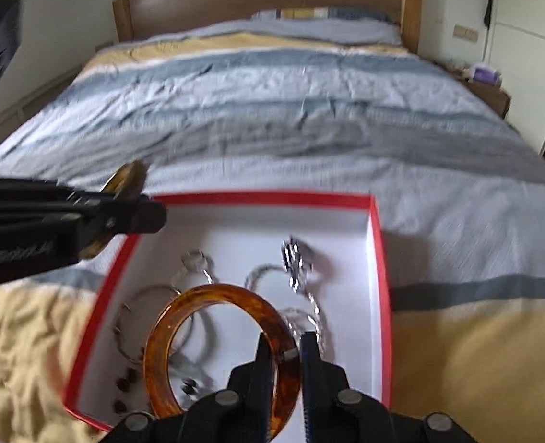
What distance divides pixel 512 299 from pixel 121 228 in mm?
286

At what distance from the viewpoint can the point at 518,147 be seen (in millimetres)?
402

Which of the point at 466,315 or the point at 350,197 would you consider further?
the point at 350,197

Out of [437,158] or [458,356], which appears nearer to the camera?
[458,356]

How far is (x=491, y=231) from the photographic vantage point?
24.1 centimetres

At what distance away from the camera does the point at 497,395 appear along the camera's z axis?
12.9cm

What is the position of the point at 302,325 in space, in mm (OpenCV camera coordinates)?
(21, 73, 200)

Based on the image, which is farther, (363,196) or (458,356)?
(363,196)

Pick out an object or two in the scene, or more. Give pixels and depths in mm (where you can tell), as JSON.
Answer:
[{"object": "amber bangle", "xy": [215, 304]}, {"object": "silver chains", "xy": [306, 315]}, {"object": "box", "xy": [381, 276], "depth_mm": 184}]

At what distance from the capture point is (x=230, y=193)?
0.845 feet

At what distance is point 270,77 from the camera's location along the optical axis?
702 millimetres

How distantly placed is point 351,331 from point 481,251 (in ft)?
0.495

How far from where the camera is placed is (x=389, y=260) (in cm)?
23.0

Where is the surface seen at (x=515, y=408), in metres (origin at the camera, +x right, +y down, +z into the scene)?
(0.168, 0.121, 0.118)

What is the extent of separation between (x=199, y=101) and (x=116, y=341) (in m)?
0.533

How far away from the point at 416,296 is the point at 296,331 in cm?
9.6

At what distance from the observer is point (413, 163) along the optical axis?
33.9 centimetres

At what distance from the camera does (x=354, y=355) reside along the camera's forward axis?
0.179 meters
